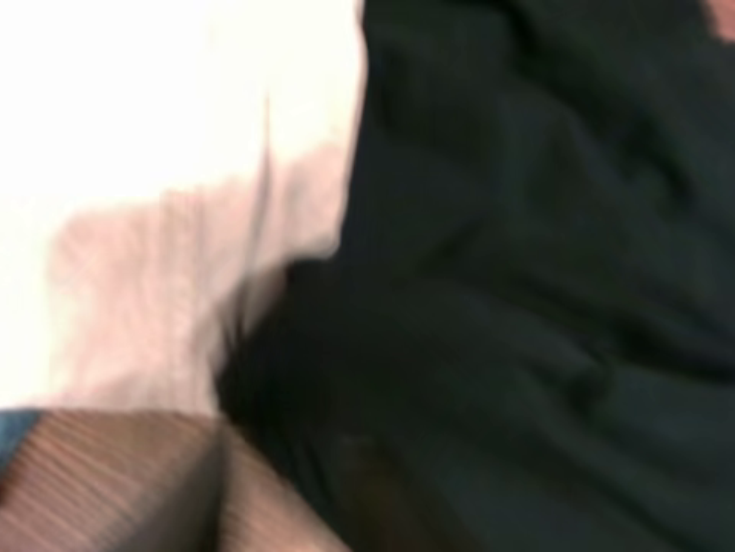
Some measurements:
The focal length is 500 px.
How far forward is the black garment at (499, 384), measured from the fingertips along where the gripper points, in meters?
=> 0.093 metres.
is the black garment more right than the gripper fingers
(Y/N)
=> Y.
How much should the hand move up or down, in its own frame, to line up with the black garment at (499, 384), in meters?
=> 0.056 metres down.
